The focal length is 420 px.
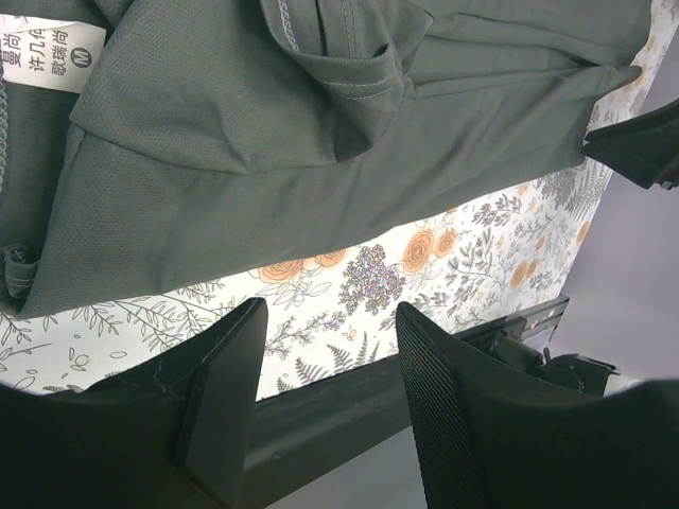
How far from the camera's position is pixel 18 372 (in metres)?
0.180

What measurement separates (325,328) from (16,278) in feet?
0.659

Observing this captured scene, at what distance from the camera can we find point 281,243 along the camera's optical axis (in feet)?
0.799

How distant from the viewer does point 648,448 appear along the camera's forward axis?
0.112 feet

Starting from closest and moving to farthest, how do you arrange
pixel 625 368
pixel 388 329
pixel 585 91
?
pixel 388 329, pixel 585 91, pixel 625 368

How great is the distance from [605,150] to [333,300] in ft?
1.236

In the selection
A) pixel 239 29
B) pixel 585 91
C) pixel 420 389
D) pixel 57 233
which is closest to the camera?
pixel 420 389

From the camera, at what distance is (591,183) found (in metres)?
0.613

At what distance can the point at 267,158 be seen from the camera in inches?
8.35

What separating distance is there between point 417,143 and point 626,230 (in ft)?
1.958

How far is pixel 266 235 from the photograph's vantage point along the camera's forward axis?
9.23 inches

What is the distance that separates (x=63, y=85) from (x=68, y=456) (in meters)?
0.152

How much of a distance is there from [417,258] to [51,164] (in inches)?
10.95

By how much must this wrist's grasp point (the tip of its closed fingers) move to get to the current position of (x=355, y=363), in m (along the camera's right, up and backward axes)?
(0.023, -0.073, -0.214)

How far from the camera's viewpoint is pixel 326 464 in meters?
0.401

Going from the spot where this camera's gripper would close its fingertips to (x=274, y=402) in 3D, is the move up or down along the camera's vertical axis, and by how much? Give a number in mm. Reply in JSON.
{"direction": "down", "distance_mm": 89}

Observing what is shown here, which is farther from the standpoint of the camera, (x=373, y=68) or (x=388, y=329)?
(x=388, y=329)

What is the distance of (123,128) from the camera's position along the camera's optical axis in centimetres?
14.7

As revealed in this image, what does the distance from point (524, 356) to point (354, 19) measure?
0.477 m

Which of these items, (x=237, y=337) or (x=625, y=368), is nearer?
(x=237, y=337)

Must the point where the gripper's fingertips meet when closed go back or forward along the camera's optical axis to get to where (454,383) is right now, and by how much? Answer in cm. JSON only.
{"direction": "back", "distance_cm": 7.3}

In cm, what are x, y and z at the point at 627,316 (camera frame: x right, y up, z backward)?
(50.6, -9.9, -70.3)

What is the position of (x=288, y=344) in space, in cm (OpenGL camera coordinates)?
(-3.0, -6.0, -29.3)

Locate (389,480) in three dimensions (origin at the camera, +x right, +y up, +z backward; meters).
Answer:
(0.076, -0.287, -0.533)

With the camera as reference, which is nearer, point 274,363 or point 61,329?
point 61,329

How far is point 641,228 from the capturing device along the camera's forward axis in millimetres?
670

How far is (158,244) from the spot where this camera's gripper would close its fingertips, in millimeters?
85
